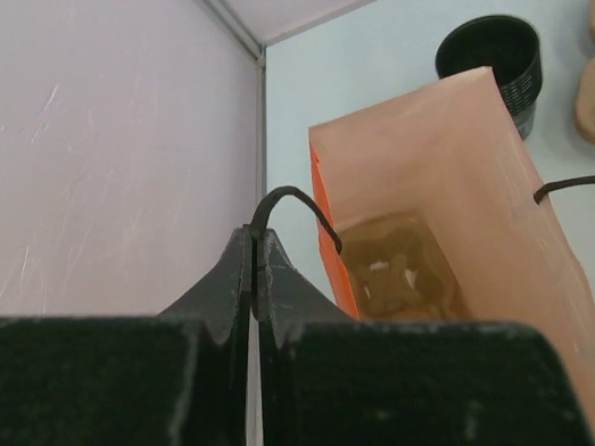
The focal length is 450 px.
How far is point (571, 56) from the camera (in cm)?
51.0
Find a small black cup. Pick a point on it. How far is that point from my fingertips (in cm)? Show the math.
Where the fingertips would meet: pixel (255, 229), depth ~ 14.9 cm
Small black cup: pixel (503, 42), depth ~ 43.7 cm
Forward = object depth - fingertip depth = 43.7 - 14.9 = 28.8 cm
Right of the fingertips ~ 24.2 cm
Down from the fingertips ~ -15.0 cm
Total distance = sqrt(forward**2 + right**2 + down**2) = sqrt(28.8**2 + 24.2**2 + (-15.0)**2) = 40.5 cm
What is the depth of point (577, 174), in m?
0.46
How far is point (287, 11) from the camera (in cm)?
76.1
